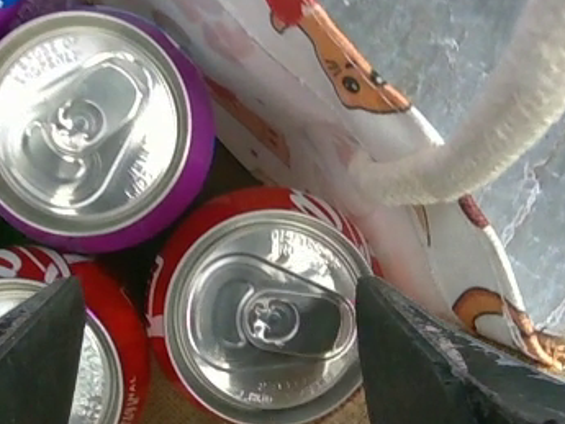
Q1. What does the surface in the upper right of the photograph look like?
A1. It is a grey surface with lighter, marble-like streaks.

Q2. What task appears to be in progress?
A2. Grasping a can at a bag

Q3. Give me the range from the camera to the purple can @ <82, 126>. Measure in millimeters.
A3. around 151 millimeters

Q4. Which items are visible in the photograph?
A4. The photograph shows several beverage cans, a patterned bag with a rope handle, and dark gripper fingers.

